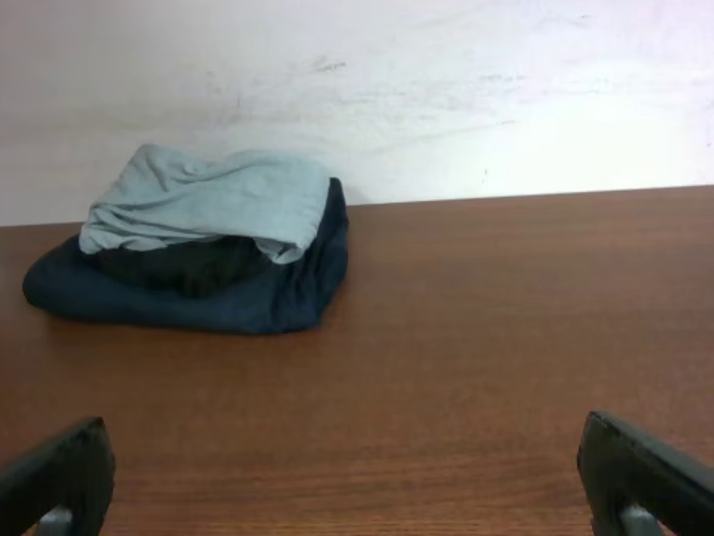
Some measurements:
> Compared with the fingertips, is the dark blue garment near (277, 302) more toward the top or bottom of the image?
Top
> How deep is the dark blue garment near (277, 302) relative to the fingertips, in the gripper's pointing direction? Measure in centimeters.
Approx. 27.5 cm
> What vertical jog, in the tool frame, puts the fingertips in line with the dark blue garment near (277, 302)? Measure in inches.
5.1 in down
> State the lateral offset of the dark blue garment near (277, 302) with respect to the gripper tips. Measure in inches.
2.3 in to the left
